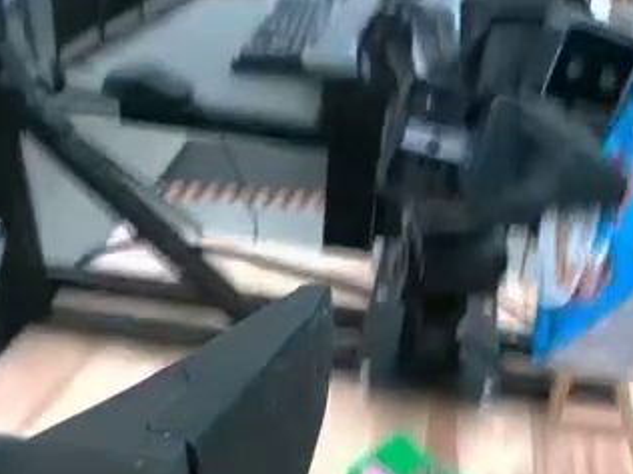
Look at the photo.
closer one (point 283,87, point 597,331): Point 597,331
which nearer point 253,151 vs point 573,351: Point 573,351
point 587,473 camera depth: 20.3 inches
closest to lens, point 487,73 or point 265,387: Point 265,387
